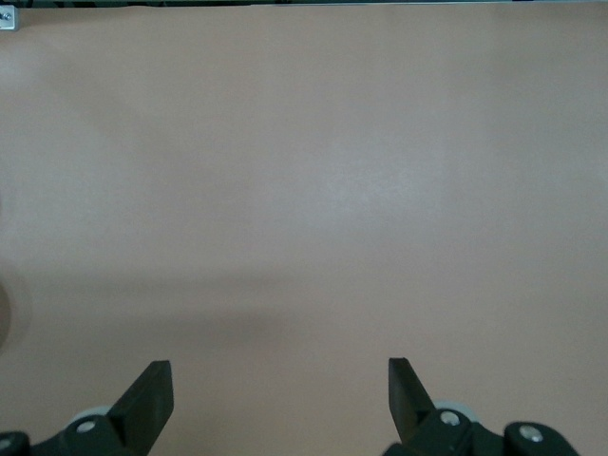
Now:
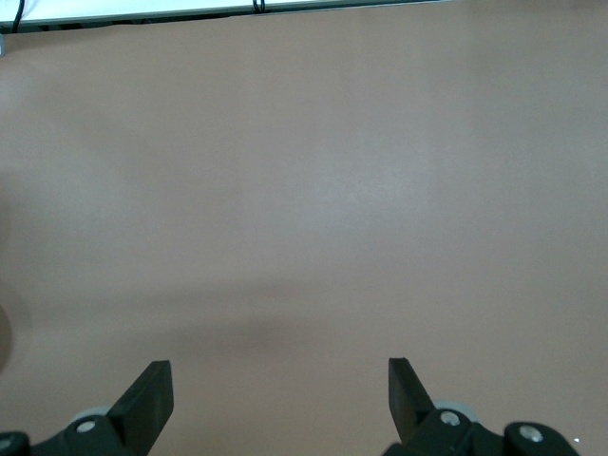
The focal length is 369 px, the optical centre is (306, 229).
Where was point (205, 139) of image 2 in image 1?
[218, 128]
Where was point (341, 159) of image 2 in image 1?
[355, 157]
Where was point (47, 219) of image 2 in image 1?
[53, 201]
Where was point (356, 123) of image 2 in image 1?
[373, 122]
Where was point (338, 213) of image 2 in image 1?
[349, 212]
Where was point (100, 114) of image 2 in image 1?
[112, 97]
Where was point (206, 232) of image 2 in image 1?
[214, 223]
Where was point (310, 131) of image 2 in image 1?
[325, 127]
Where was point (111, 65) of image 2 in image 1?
[126, 47]
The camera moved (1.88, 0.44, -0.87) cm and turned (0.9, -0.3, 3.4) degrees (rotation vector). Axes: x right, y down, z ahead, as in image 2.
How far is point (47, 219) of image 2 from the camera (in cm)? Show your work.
In image 1: (53, 201)
Lens distortion: small
Without the rotation = (53, 201) rotated by (-0.9, 0.3, -3.4) degrees = (55, 222)
Disparity in x = 55 - 47 = 8 px, too small to triangulate
Estimated depth ≈ 65.1 cm
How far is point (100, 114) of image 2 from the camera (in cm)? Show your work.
In image 1: (112, 97)
Lens distortion: small
Without the rotation = (112, 97) rotated by (-0.9, 0.3, -3.4) degrees = (108, 115)
Disparity in x = 108 - 100 = 8 px, too small to triangulate
Estimated depth ≈ 64.4 cm
